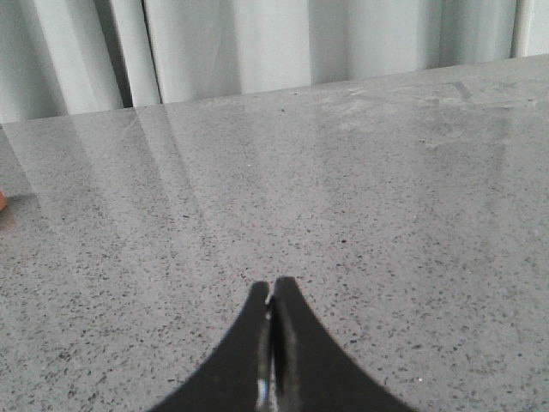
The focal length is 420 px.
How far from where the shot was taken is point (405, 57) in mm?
630

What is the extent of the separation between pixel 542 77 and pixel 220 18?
1.403 ft

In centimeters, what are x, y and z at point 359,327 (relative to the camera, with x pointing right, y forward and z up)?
(4.3, 20.7, -6.4)

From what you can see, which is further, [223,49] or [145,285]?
[223,49]

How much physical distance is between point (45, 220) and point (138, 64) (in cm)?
34.0

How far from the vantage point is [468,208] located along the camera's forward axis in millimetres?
288

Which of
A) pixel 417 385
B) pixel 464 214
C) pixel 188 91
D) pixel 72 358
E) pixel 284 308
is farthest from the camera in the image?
pixel 188 91

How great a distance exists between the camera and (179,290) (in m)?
0.25

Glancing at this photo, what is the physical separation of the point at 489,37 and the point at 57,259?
62.6cm

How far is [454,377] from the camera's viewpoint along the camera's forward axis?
0.18 meters

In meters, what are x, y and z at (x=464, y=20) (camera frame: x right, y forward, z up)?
(0.278, 0.616, 0.254)

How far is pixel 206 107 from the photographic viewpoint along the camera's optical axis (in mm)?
600

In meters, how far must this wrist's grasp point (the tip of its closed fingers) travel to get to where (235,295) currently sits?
0.13

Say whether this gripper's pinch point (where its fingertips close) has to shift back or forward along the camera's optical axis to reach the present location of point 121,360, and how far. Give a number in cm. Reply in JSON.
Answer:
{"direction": "forward", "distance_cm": 9.1}

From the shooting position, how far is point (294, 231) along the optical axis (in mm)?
290

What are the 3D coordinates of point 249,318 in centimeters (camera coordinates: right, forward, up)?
(-0.5, 9.1, -2.6)

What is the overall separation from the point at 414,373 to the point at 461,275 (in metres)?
0.07

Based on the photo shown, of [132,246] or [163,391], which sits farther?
[132,246]

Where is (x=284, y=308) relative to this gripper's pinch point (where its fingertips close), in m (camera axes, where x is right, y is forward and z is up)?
(0.000, -0.022, 0.007)

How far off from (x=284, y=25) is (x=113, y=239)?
42.6 centimetres

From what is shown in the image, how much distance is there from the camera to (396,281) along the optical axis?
0.23 meters

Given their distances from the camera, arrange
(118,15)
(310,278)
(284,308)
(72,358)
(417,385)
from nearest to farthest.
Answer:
(284,308)
(417,385)
(72,358)
(310,278)
(118,15)

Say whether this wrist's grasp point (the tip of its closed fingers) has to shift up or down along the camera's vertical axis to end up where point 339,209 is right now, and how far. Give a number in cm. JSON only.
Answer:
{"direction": "up", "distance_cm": 2.3}

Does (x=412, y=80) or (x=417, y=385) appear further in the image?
(x=412, y=80)

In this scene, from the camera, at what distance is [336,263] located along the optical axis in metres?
0.25

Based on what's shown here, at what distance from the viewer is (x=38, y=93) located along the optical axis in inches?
26.40

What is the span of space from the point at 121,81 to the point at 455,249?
56.3 centimetres
